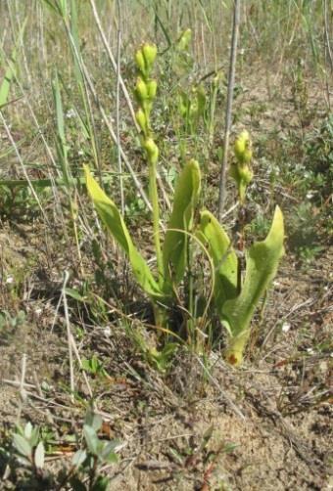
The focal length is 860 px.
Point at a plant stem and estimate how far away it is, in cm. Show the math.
Position in the image: (156, 218)
Opposite edges: (150, 162), (161, 285)
Size in pixels = sqrt((161 - 150)**2 + (285 - 162)**2) = 123 px
Real size ~ 5.6 cm
Distance from the camera = focal length * real size / size in pixels = 860 * 5.6 / 123 = 39.2 cm
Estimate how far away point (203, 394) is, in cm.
40.3
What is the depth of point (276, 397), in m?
0.406
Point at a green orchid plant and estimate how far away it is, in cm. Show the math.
Position in the image: (185, 226)
Opposite edges: (135, 56), (241, 361)
Size in pixels = sqrt((241 - 135)**2 + (361 - 56)**2) = 323 px
Real size ~ 14.6 cm
Distance from the camera = focal length * real size / size in pixels = 860 * 14.6 / 323 = 38.9 cm
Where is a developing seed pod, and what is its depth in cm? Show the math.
Position in the image: (243, 148)
Opposite edges: (243, 162), (244, 130)
Size in pixels = sqrt((244 - 243)**2 + (162 - 130)**2) = 32 px
Real size ~ 1.4 cm
Distance from the camera = focal length * real size / size in pixels = 860 * 1.4 / 32 = 37.6 cm
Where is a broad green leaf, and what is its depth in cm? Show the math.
Position in the image: (254, 287)
Opposite edges: (228, 357), (279, 208)
Size in pixels = sqrt((279 - 228)**2 + (357 - 208)**2) = 157 px
Real size ~ 7.1 cm
Distance from the camera = focal length * real size / size in pixels = 860 * 7.1 / 157 = 38.9 cm
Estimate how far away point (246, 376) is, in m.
0.413
